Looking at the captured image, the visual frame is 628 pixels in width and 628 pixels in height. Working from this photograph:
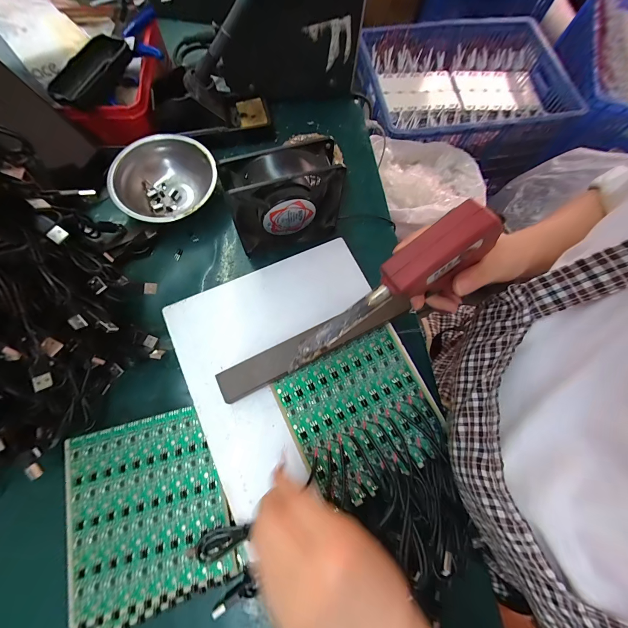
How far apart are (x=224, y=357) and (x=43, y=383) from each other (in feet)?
0.475

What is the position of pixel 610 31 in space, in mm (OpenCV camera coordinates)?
(1143, -1090, 1132)

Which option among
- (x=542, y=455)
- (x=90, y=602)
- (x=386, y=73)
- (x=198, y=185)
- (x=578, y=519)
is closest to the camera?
(x=578, y=519)

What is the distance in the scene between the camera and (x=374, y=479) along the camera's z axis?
0.277 metres

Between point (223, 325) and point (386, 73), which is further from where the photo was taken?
point (386, 73)

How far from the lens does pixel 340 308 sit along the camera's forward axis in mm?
330

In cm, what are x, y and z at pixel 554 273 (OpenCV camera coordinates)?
(17.2, -2.9, 21.0)

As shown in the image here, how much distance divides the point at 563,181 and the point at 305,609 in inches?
44.91

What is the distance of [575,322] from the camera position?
200 millimetres

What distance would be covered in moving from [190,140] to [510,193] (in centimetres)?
102.6

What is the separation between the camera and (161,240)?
0.371 m

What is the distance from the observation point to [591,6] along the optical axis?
4.102 feet

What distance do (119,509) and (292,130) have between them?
513 mm

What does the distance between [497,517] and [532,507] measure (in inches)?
0.90

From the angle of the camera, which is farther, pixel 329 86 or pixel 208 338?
pixel 329 86

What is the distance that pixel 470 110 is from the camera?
3.566 feet

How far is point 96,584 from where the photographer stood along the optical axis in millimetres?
260

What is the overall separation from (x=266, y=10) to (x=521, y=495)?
1.766 ft

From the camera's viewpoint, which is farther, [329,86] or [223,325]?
[329,86]

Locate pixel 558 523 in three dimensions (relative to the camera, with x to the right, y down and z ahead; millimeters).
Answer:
(146, 125, 176)

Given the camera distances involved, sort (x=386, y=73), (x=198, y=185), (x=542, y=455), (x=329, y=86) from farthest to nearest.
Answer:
(x=386, y=73) > (x=329, y=86) > (x=198, y=185) > (x=542, y=455)

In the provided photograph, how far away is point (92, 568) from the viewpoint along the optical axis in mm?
262

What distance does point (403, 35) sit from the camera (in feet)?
3.787
